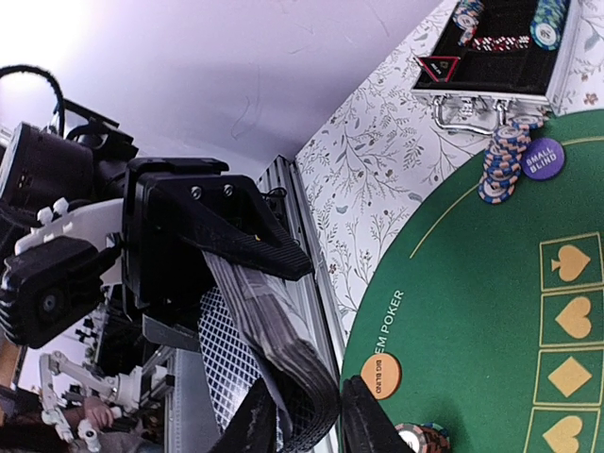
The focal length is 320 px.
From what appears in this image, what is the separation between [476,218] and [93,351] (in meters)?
3.697

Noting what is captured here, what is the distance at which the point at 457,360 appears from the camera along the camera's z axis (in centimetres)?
24.3

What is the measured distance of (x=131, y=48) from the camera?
511mm

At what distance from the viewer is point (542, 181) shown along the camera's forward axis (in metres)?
0.239

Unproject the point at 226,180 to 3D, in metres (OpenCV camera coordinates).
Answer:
(-0.040, -0.023, 0.163)

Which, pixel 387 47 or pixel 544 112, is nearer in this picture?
pixel 544 112

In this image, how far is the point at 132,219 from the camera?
14.9 centimetres

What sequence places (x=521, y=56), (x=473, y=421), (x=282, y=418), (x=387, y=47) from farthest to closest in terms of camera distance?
(x=387, y=47) → (x=521, y=56) → (x=473, y=421) → (x=282, y=418)

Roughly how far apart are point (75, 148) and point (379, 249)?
32.8 cm

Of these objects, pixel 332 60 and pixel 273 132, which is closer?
pixel 332 60

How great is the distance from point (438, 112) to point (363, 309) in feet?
0.850

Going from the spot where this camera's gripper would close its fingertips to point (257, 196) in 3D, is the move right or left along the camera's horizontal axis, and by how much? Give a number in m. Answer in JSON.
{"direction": "left", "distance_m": 0.026}

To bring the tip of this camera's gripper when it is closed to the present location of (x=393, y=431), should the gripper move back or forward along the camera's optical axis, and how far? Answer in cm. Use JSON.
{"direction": "back", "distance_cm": 3.4}

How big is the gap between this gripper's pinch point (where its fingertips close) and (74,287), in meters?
0.105

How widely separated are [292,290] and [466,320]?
0.281 metres

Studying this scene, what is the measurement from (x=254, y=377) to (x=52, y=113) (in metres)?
0.764

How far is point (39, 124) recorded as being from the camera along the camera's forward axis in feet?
1.783

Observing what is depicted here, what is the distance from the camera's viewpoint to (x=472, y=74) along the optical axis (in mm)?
346

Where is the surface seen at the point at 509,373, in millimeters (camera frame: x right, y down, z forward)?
(164, 118, 201)

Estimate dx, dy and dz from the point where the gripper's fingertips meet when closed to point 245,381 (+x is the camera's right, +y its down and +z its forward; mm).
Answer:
(-21, 2, 8)

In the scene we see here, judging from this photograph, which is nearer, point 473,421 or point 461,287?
point 473,421

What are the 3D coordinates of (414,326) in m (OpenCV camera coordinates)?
(0.110, 0.100, 0.294)

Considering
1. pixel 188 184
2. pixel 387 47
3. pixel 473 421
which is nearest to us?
pixel 188 184

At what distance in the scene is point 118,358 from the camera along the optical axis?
2.917m

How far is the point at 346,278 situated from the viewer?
15.75 inches

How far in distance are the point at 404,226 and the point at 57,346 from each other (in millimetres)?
3967

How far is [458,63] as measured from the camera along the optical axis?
36.3cm
